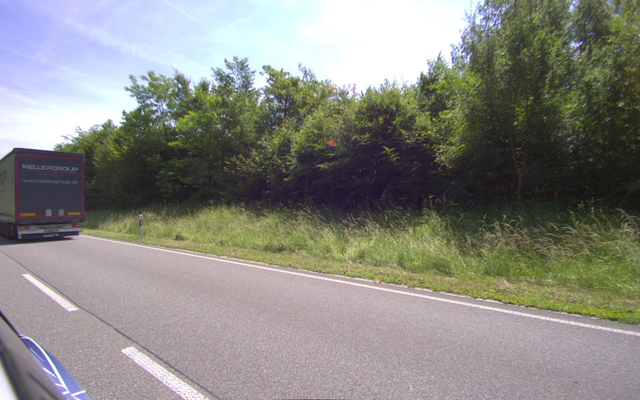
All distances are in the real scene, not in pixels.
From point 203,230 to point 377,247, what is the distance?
400 inches

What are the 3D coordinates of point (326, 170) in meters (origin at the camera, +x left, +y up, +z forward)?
(-0.49, 1.23, 14.82)

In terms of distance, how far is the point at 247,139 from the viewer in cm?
2584

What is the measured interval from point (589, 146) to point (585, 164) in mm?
788

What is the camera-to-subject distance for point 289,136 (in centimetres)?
1843

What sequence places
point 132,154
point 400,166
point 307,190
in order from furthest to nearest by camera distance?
point 132,154
point 307,190
point 400,166

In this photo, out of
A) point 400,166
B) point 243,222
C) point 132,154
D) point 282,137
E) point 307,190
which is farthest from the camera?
point 132,154

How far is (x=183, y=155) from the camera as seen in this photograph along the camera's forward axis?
29100 mm

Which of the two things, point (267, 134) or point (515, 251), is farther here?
point (267, 134)

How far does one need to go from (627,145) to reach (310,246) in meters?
10.0

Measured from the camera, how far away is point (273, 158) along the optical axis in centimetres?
2061

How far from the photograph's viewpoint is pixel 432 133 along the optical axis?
13.2m

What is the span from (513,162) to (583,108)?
278cm

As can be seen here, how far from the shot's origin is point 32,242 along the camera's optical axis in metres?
15.3

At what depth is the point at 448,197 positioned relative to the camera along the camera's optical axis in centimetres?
1280

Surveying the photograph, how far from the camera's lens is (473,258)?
24.1ft

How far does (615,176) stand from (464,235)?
5047 millimetres

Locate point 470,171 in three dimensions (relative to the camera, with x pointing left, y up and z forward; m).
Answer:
(-6.08, 1.02, 13.00)

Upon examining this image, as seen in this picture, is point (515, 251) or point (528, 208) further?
point (528, 208)

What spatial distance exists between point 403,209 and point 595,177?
232 inches

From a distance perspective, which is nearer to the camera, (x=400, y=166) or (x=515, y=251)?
(x=515, y=251)

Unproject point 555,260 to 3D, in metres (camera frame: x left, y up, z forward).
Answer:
(-4.76, -1.19, 6.57)

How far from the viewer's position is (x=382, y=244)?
9250 millimetres
